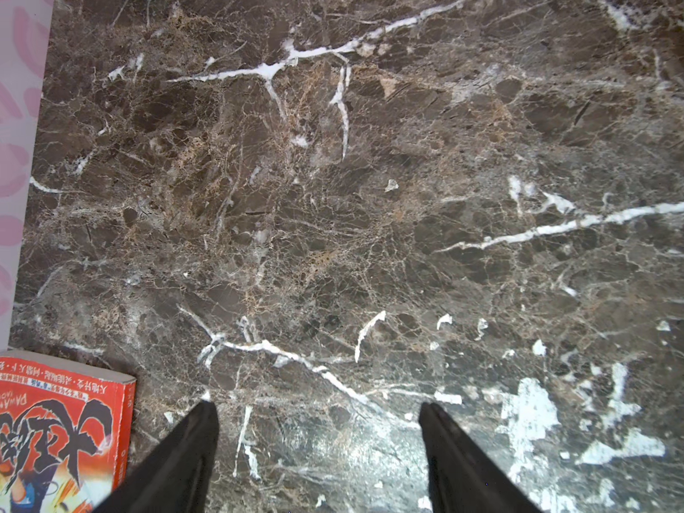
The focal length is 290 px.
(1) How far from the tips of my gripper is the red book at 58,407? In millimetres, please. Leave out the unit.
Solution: 287
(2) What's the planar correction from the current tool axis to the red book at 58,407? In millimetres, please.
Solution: left: 227, then down: 138
